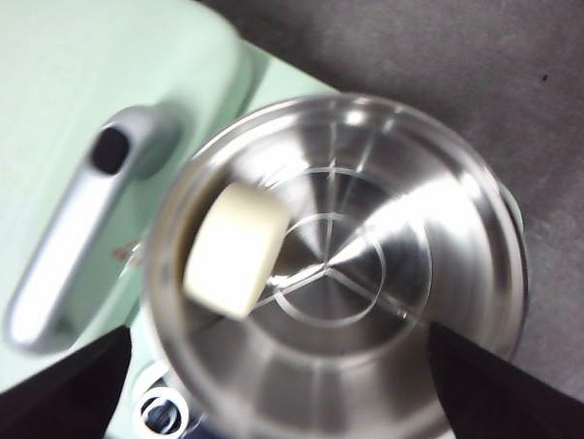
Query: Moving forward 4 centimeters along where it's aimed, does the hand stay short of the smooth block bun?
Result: Yes
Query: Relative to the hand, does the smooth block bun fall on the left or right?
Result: Left
